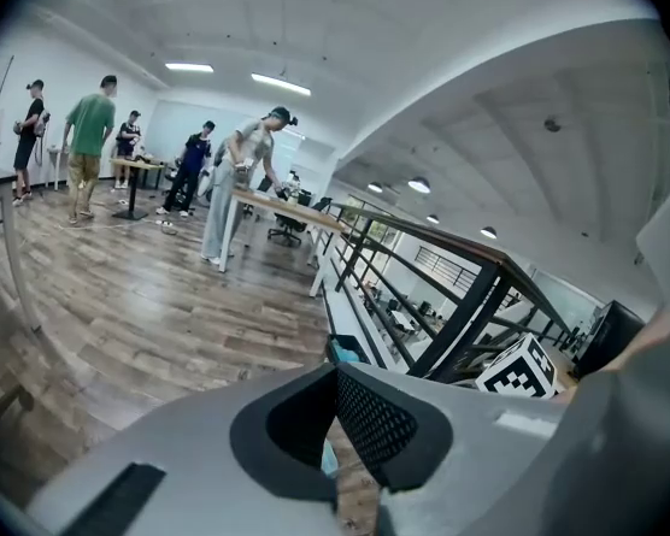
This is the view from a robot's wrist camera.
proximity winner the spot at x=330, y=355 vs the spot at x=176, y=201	spot at x=330, y=355
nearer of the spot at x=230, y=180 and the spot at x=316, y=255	spot at x=230, y=180
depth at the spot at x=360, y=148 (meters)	3.00
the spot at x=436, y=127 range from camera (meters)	3.04
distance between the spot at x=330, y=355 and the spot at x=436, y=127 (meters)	4.66
